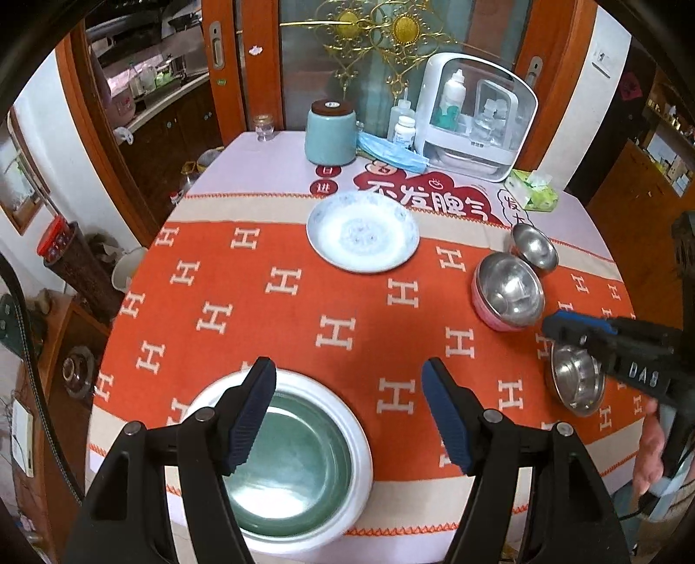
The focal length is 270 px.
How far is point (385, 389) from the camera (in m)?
0.310
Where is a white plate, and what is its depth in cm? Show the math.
Position in the image: (363, 232)
Opposite edges: (306, 232), (419, 232)
Size in the image = 419 - 306 = 113 px
Actual size: about 17.8 cm
Distance from the camera = focal length * actual size / size in the image = 270 * 17.8 / 113 = 42.5 cm
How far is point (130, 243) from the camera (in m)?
1.059
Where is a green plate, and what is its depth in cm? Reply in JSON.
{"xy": [300, 469], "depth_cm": 25.0}
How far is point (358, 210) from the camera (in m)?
0.452
